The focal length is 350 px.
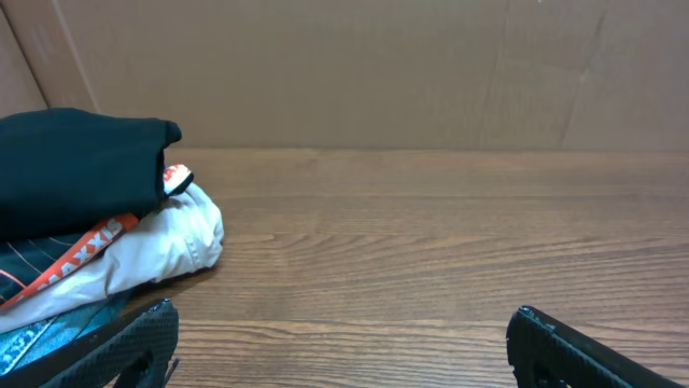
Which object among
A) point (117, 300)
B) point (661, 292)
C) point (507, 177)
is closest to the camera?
point (117, 300)

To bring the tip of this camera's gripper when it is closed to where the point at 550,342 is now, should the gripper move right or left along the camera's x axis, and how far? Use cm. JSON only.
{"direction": "right", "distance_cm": 4.7}

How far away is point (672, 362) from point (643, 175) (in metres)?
0.381

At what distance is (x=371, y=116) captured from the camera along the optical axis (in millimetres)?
594

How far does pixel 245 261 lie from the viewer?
362mm

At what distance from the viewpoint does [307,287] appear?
1.089 feet

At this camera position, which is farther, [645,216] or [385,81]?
[385,81]

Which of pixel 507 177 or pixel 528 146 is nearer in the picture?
pixel 507 177

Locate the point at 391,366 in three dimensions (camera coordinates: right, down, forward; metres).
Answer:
(0.034, 0.129, 0.261)

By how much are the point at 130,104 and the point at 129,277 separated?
1.411 ft

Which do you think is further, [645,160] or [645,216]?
[645,160]

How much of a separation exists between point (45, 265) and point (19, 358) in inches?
2.43

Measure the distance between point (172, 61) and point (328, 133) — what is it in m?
0.274

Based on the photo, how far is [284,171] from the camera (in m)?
0.542

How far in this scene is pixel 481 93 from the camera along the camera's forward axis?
0.569 m

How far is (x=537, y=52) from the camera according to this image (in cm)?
53.4

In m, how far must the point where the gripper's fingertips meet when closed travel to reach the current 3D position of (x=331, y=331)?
0.209

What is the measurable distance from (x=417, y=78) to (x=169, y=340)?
1.783 feet

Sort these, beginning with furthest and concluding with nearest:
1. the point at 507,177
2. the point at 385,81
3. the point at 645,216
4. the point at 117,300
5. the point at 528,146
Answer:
1. the point at 528,146
2. the point at 385,81
3. the point at 507,177
4. the point at 645,216
5. the point at 117,300

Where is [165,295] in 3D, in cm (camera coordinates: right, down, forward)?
(-16.6, 9.3, 32.1)

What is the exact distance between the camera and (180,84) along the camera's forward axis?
573mm

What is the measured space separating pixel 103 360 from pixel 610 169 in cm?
68.0

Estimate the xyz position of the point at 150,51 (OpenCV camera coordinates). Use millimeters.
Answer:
(-308, -226, 546)

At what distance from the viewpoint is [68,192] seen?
22.9cm

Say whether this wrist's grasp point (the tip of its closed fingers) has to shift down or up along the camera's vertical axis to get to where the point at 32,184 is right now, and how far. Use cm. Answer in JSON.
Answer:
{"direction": "up", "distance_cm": 4.0}

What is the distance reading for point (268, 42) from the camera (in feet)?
1.758

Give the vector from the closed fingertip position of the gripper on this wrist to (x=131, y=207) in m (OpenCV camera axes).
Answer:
(-0.147, -0.025, 0.145)
